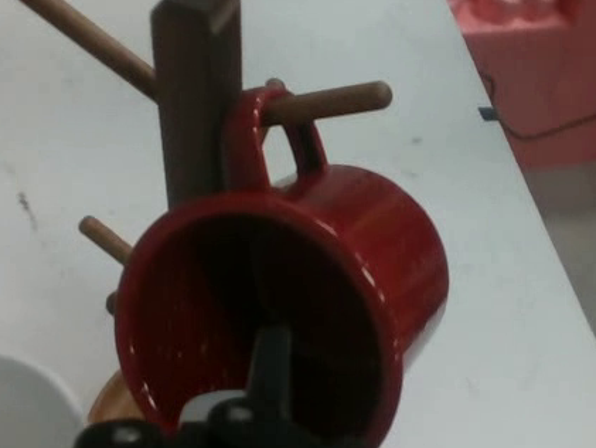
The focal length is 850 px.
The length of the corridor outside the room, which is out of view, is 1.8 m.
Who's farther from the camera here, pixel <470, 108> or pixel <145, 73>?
Pixel <470, 108>

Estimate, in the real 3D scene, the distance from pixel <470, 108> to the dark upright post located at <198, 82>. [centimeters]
48.8 cm

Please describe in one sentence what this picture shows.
A red mug hangs by its handle from a peg of a wooden mug stand on a white surface, with dark gripper parts visible at the bottom edge.

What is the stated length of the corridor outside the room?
1.8 m

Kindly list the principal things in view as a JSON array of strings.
["red mug", "wooden mug stand with pegs", "white surface", "dark gripper parts", "white rounded object at the lower left", "pinkish-red object at the upper right", "thin dark cable"]

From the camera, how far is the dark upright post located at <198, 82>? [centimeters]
27.6 cm

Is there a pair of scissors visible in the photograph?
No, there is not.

